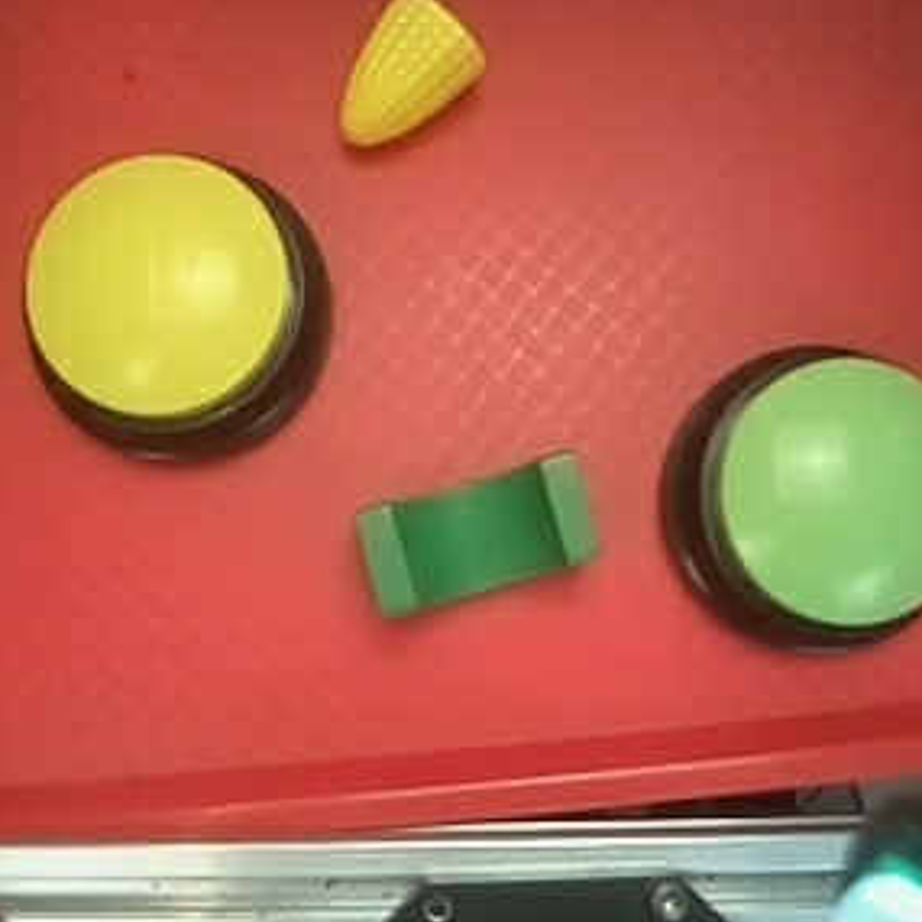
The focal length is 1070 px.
(1) Which way in the image, up or down, should the robot move the corn cob to put it at the yellow button?
[a] up
[b] down
Solution: b
(2) With the corn cob as the goal, is the required motion of the yellow button to the left or to the right in the image?
[a] left
[b] right
Solution: b
(3) Would the gripper, opening to 10 mm, be wide enough for the corn cob?
[a] No
[b] Yes
Solution: a
